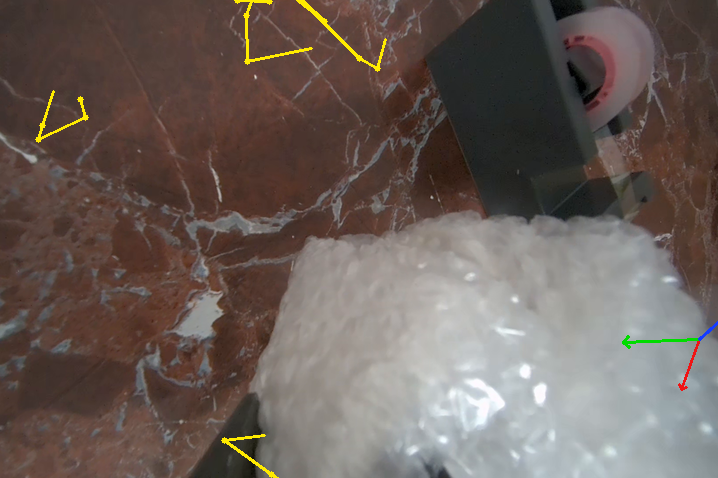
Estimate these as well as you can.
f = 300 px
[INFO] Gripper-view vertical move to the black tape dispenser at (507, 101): Up.
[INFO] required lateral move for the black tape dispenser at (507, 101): Right.
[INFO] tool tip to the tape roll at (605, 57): 171 millimeters.
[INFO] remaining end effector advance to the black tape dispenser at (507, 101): 94 millimeters.
